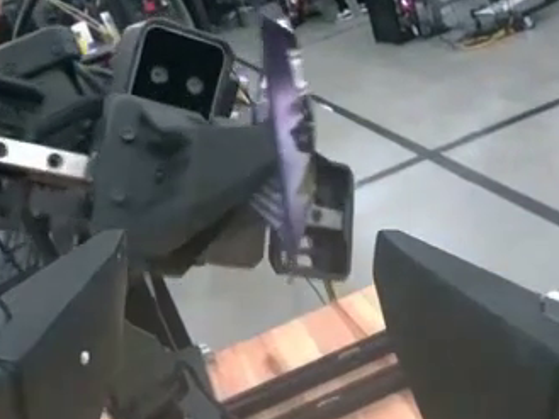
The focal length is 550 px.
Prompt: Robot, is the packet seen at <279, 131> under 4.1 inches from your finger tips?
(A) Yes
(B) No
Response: A

